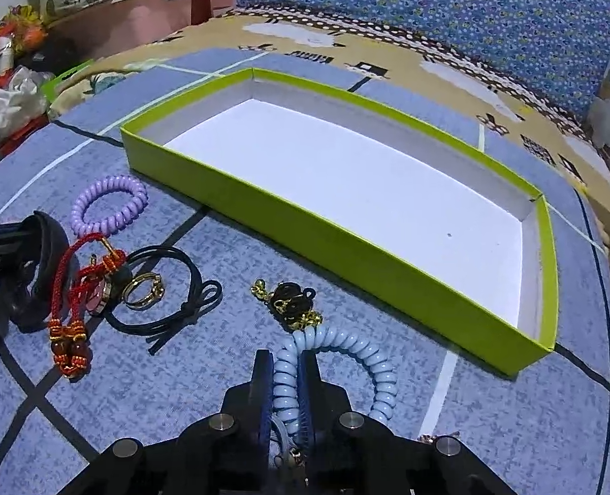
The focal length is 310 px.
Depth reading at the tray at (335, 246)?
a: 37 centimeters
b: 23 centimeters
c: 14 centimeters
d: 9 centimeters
c
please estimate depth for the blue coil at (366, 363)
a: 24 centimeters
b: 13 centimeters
b
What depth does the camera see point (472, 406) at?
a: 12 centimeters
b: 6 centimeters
a
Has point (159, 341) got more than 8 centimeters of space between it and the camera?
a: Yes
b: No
a
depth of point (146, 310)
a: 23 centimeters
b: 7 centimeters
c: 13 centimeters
c
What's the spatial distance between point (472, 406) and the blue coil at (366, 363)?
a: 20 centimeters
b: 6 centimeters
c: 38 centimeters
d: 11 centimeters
b
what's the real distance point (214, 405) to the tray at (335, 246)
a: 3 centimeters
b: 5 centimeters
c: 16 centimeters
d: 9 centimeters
d
